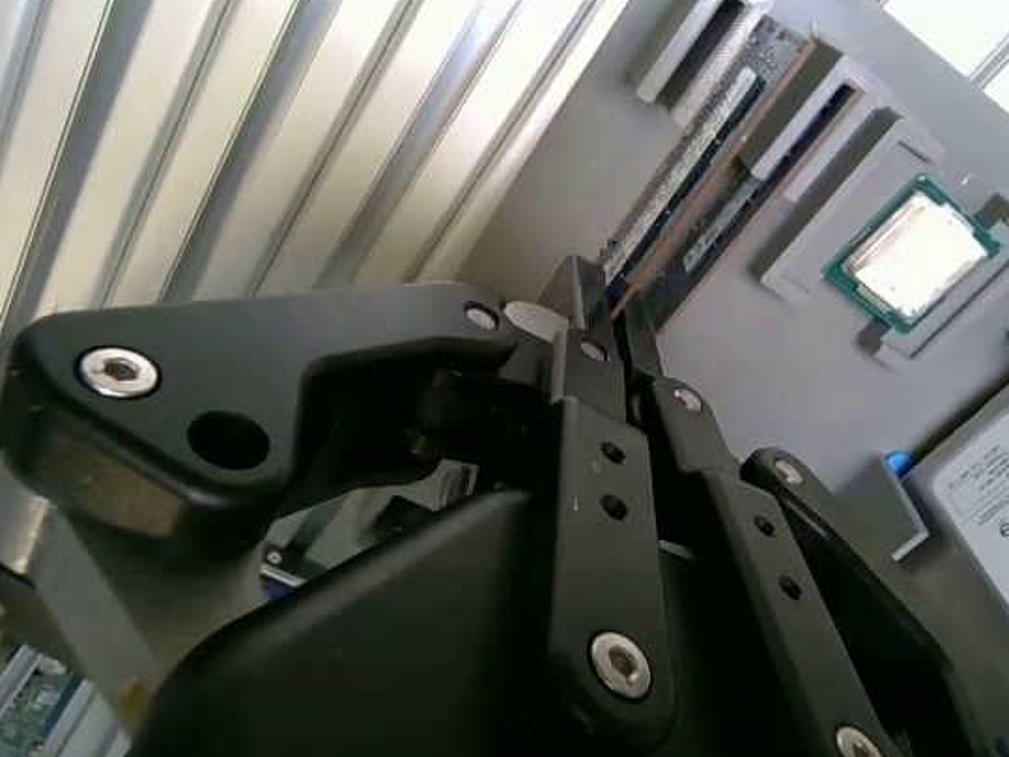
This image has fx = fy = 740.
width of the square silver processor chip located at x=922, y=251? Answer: 32 mm
